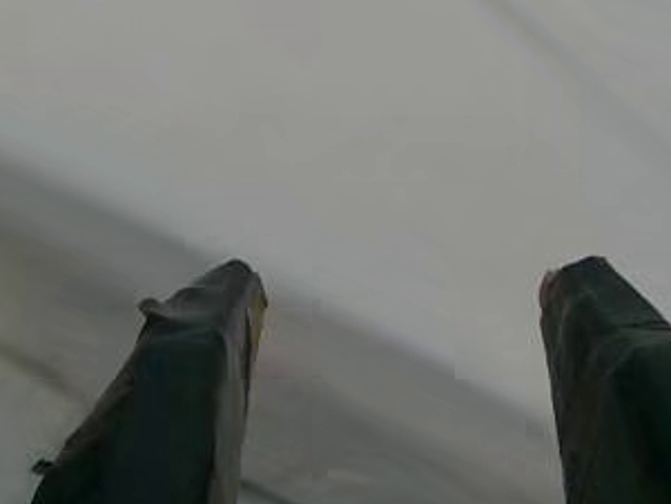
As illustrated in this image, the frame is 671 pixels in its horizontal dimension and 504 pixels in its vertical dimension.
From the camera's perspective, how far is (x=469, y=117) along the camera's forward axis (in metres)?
0.35

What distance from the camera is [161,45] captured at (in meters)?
0.38

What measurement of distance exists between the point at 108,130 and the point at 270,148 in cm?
6.8

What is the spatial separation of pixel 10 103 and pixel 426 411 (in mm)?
210

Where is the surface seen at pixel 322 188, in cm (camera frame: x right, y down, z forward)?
(-0.6, -2.4, 34.3)

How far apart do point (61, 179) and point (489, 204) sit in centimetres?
16.6

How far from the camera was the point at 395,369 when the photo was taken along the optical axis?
324mm

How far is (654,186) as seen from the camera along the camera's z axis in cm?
33.7

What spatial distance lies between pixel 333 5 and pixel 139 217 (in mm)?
125

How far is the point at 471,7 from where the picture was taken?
14.98 inches

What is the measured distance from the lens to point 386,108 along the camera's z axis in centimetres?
35.9

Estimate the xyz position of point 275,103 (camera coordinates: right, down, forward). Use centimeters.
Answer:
(-2.5, -6.0, 36.3)

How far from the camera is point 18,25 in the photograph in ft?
1.28

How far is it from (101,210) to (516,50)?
17.9 cm

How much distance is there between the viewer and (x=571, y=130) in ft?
1.15

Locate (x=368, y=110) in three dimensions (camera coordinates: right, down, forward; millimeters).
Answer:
(13, -56, 359)

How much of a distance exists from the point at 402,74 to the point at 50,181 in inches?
5.80

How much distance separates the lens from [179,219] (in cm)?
34.3
